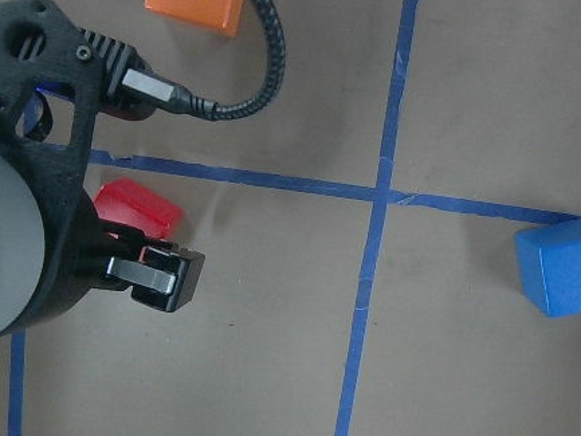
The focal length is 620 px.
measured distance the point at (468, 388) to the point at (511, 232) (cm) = 12.2
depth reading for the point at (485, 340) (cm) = 45.4
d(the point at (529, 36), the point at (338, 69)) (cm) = 12.9
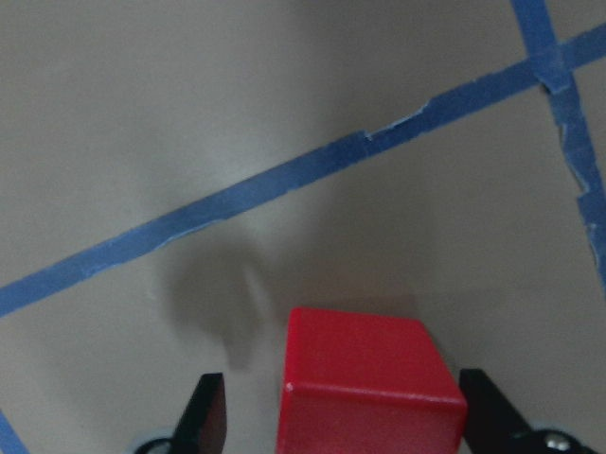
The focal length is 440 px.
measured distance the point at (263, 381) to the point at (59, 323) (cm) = 8.0
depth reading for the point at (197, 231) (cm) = 15.6
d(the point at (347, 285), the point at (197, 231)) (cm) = 5.8
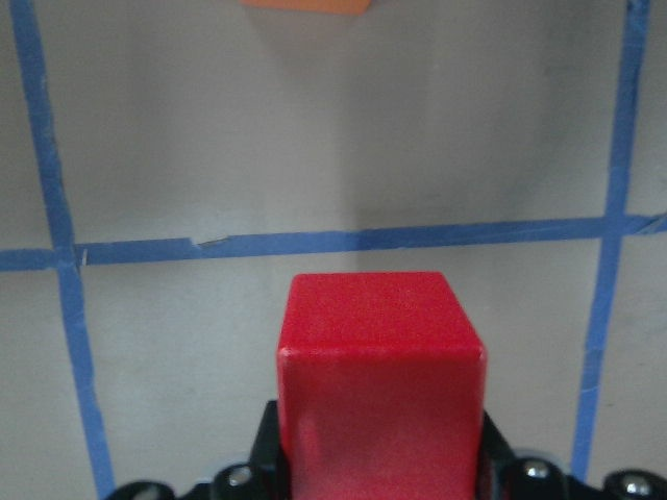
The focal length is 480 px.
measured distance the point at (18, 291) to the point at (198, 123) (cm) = 11.1
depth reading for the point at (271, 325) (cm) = 22.6
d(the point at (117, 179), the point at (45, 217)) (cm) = 3.6
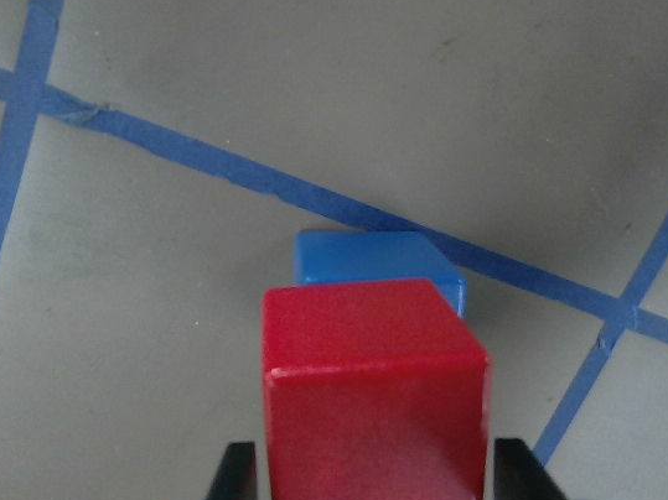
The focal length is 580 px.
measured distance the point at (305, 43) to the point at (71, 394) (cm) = 15.6
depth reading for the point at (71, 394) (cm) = 21.9
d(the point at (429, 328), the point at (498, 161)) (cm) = 9.7
